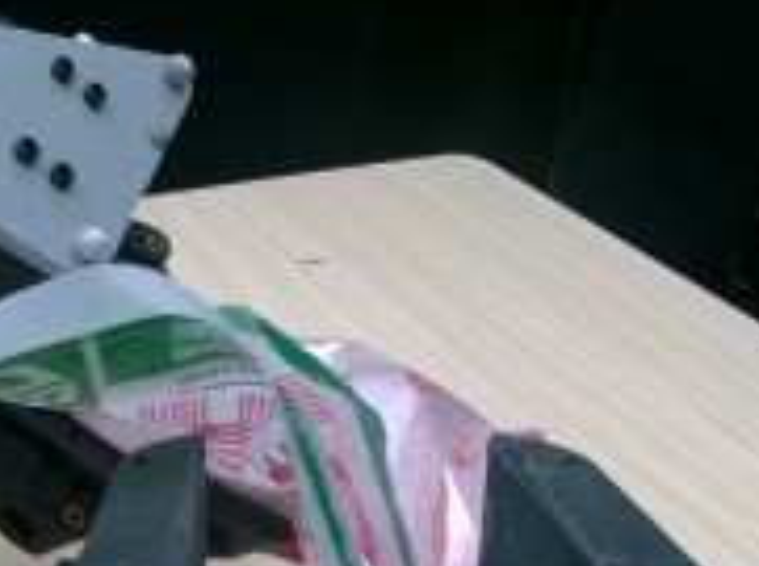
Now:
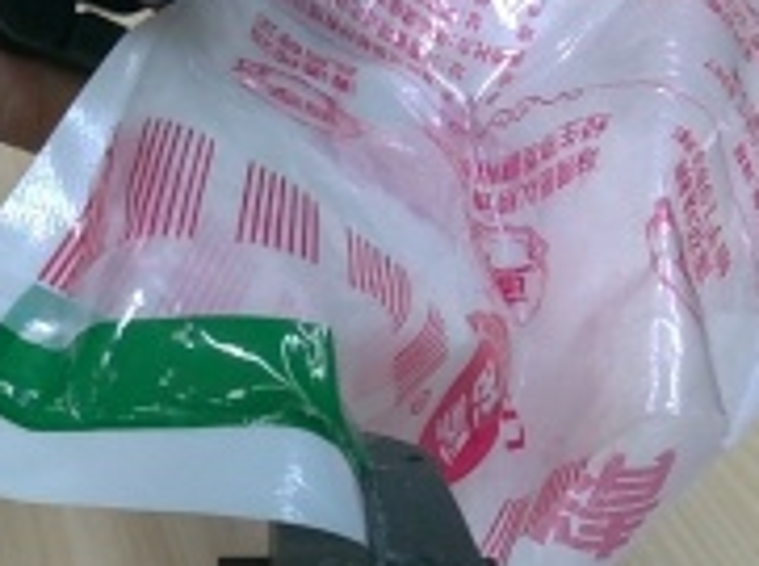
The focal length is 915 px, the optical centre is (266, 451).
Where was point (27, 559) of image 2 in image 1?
out of view
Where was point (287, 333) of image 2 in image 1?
out of view
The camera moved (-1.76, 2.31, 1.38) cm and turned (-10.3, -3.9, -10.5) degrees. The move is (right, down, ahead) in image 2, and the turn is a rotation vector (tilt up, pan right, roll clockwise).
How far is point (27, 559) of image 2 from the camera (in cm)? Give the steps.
In image 1: out of view, so can't triangulate
Depth by eye: about 25.3 cm
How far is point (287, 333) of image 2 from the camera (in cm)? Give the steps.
In image 1: out of view, so can't triangulate
Depth by eye: about 10.9 cm
